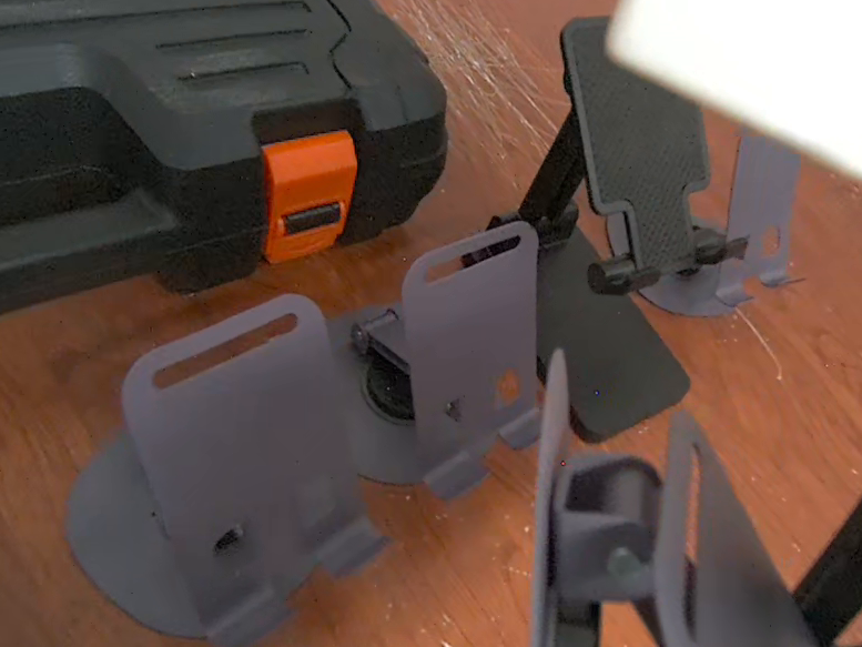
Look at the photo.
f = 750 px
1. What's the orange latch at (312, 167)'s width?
32 mm.
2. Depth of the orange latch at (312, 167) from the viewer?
281 mm.
